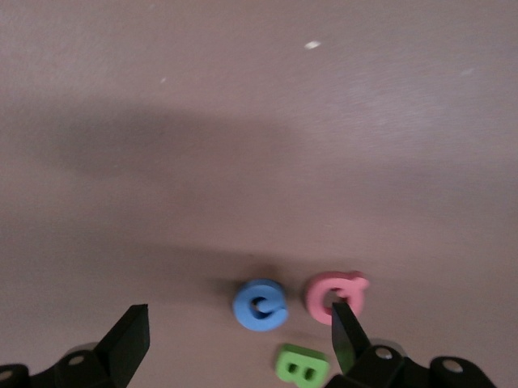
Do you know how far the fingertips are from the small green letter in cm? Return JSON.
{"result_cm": 7.1}

